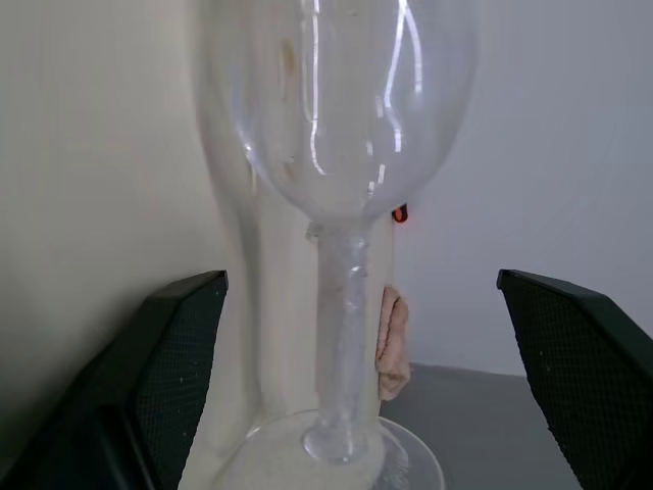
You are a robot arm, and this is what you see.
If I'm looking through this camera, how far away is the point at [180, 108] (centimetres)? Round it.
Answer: Somewhere near 10 centimetres.
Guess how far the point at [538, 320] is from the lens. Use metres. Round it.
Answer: The camera is 0.08 metres from the point at [538, 320].
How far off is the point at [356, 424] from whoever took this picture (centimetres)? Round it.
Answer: I'd estimate 12 centimetres.
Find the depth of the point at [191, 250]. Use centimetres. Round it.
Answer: Maybe 10 centimetres.
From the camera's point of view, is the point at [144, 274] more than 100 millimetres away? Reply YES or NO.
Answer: NO
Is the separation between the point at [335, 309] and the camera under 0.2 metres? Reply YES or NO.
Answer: YES
